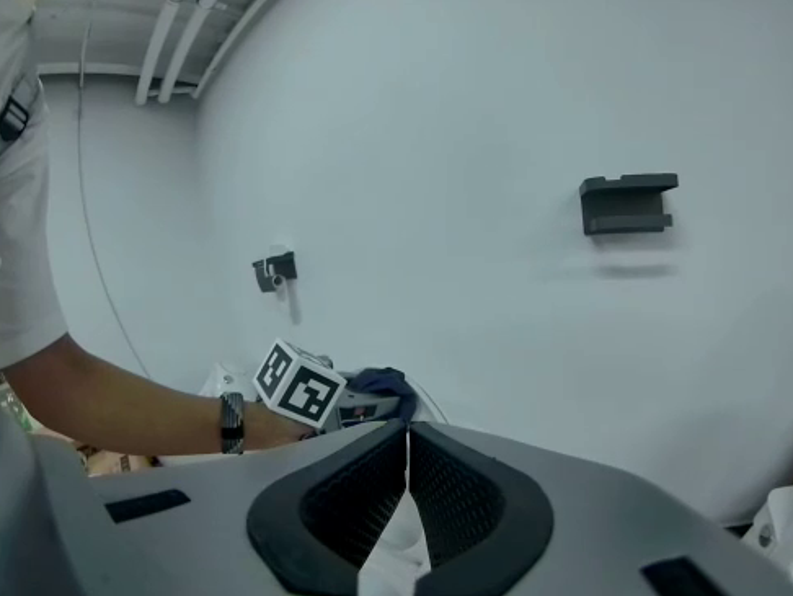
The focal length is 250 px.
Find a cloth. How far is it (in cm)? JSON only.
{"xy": [379, 379], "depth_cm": 34.0}
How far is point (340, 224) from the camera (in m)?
0.739
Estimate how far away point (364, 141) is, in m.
0.628
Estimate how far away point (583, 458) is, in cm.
50.1
